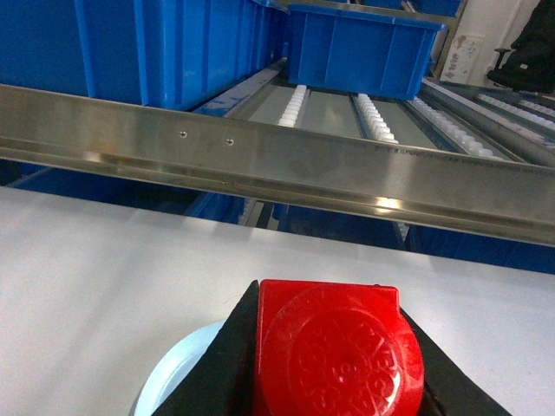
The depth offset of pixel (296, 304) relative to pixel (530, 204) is -13.5 inches.
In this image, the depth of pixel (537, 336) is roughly 16.9 inches.
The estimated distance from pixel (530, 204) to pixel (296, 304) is 17.8 inches.
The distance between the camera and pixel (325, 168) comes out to 16.3 inches.
